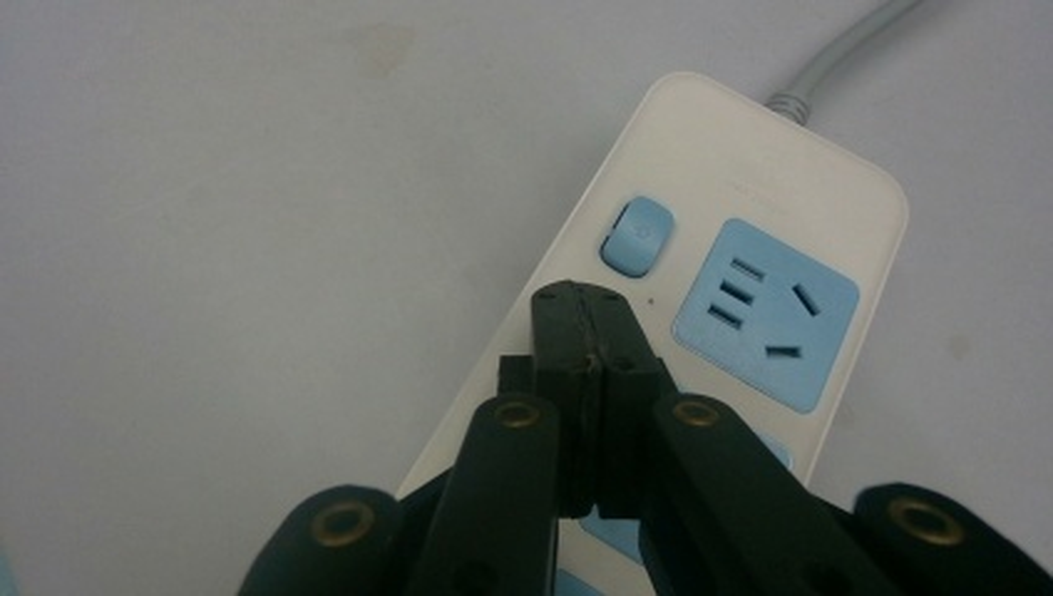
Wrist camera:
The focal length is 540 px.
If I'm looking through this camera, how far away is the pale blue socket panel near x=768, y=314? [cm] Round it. 12 cm or so.
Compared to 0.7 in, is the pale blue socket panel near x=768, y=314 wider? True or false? true
